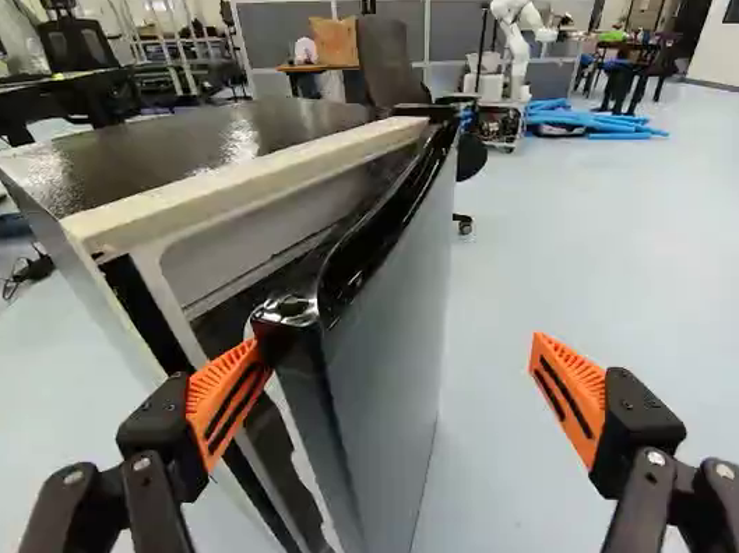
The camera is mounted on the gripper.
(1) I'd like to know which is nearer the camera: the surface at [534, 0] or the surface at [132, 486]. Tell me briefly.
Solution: Should be the surface at [132, 486].
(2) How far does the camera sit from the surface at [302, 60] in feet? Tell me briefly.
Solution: I'd say 9.3 feet.
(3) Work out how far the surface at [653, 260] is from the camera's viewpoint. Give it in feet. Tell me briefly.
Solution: Approximately 4.8 feet.
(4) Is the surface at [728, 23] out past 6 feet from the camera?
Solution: Yes.
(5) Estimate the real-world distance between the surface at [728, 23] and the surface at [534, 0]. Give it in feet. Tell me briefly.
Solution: I'd say 16.4 feet.
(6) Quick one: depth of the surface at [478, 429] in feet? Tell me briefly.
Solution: Looks like 3.0 feet.
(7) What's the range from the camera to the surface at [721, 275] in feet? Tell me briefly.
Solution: 4.4 feet.
